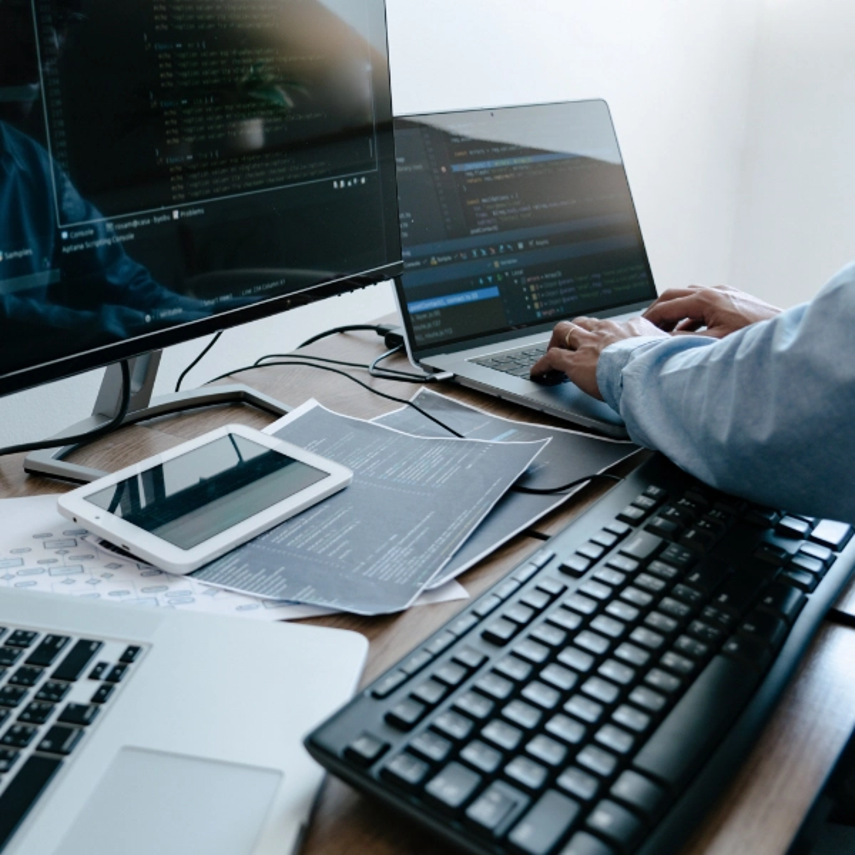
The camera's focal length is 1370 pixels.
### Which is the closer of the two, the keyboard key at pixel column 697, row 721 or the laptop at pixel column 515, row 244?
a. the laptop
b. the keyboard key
b. the keyboard key

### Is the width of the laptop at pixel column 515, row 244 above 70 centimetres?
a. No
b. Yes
a. No

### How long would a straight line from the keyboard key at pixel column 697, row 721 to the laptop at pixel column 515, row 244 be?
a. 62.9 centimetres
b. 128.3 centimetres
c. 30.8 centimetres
a. 62.9 centimetres

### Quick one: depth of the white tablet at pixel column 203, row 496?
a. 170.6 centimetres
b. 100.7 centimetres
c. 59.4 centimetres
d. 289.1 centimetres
b. 100.7 centimetres

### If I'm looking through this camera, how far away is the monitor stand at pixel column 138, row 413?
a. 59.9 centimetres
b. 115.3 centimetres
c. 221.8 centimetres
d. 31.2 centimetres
b. 115.3 centimetres

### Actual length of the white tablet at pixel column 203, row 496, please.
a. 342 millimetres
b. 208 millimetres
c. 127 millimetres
b. 208 millimetres

